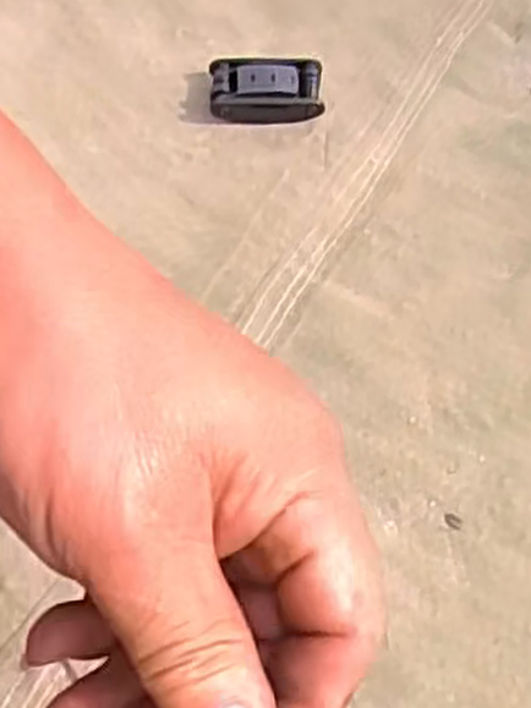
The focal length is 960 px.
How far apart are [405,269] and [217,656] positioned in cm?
52.6

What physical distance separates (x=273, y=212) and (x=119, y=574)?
54.8cm

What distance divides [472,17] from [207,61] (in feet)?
0.697

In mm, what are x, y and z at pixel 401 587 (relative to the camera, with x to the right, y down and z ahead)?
(90, 154, 624)

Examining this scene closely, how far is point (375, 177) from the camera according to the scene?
720 mm

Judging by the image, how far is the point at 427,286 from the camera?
69.4 cm

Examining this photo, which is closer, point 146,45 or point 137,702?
point 137,702

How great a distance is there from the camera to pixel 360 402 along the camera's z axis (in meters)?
0.665

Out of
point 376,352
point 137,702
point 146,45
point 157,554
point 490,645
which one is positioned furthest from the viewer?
point 146,45

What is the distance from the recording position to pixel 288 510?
208mm

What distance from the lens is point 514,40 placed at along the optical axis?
0.748 metres

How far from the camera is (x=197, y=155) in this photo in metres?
0.741

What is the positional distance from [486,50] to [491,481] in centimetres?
34.2

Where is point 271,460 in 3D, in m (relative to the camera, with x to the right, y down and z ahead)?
(0.001, 0.023, 0.206)

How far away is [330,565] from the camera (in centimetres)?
20.9

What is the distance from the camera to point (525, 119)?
731mm

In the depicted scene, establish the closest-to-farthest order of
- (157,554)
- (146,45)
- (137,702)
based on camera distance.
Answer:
(157,554)
(137,702)
(146,45)

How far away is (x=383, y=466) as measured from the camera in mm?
654

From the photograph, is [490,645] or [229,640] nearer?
[229,640]

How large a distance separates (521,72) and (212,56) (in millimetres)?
242

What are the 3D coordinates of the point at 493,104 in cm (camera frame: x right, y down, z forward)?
(17.7, -19.3, 73.6)

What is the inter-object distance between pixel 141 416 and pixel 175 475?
14mm

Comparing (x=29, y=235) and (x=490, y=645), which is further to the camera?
(x=490, y=645)
